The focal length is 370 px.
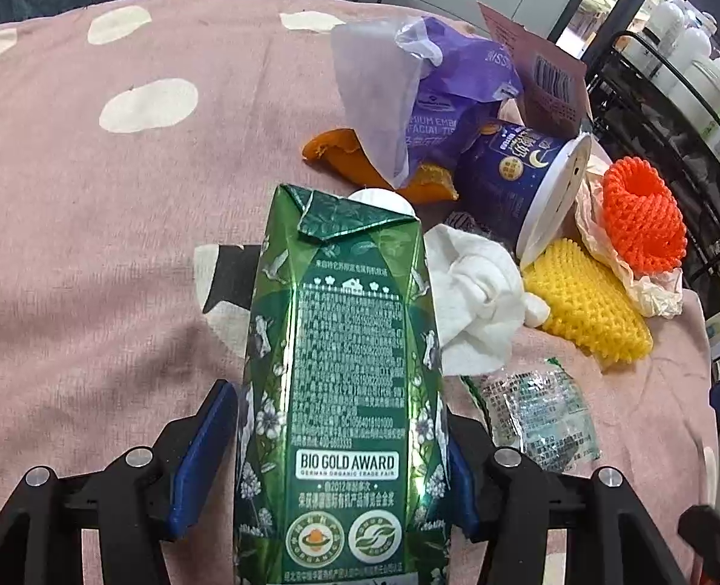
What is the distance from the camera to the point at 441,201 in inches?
7.96

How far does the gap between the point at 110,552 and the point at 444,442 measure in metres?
0.073

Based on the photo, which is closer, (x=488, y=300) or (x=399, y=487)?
(x=399, y=487)

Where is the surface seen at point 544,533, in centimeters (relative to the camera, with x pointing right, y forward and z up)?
(3.6, 5.3, -4.5)

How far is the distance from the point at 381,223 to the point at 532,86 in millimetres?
173

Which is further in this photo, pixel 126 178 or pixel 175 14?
pixel 175 14

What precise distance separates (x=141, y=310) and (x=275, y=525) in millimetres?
89

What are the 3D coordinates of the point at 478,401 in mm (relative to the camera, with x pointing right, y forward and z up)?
(43, 126, -39)

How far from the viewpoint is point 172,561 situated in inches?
3.18

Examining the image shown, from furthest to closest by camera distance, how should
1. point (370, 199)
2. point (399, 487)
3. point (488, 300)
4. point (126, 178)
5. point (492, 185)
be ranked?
point (492, 185), point (126, 178), point (488, 300), point (370, 199), point (399, 487)

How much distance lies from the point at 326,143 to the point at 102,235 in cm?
11.4

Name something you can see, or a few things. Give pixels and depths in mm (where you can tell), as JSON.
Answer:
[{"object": "black wire rack", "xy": [688, 127]}, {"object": "green milk carton", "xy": [343, 430], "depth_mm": 72}]

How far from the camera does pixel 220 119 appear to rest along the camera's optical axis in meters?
0.191

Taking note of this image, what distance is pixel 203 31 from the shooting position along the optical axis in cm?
24.4

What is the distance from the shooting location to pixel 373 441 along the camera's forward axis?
0.237 feet

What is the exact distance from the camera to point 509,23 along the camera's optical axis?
170mm

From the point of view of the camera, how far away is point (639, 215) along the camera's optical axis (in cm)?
18.7

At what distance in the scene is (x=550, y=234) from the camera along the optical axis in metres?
0.223
